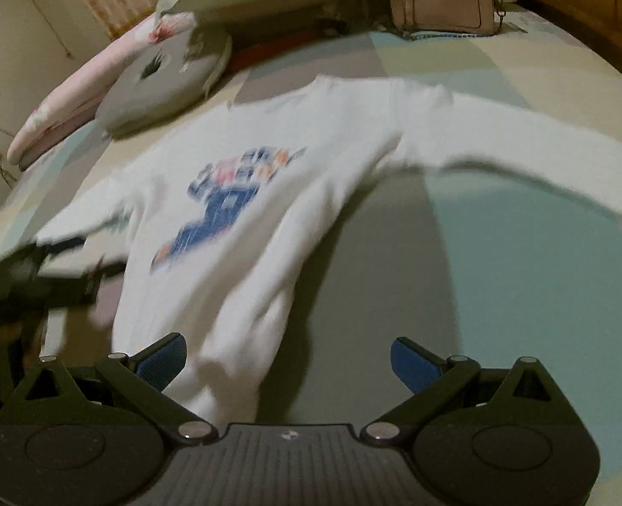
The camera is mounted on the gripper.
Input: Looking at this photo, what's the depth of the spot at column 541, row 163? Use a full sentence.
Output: The spot at column 541, row 163 is at a depth of 0.212 m.
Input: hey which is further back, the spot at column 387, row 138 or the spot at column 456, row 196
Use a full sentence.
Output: Of the spot at column 387, row 138 and the spot at column 456, row 196, the one farther from the camera is the spot at column 387, row 138.
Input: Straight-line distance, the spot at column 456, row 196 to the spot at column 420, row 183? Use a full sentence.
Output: The vector from the spot at column 456, row 196 to the spot at column 420, row 183 has a length of 0.033 m.
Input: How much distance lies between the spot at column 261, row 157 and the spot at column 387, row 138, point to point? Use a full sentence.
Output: The spot at column 261, row 157 and the spot at column 387, row 138 are 0.135 m apart.
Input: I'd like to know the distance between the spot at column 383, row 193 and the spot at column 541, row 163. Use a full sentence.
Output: The estimated distance from the spot at column 541, row 163 to the spot at column 383, row 193 is 0.147 m.
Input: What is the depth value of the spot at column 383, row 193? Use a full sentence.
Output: In this image, the depth of the spot at column 383, row 193 is roughly 0.253 m.
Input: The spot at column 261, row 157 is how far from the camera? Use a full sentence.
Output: From where the picture was taken, the spot at column 261, row 157 is about 0.329 m away.
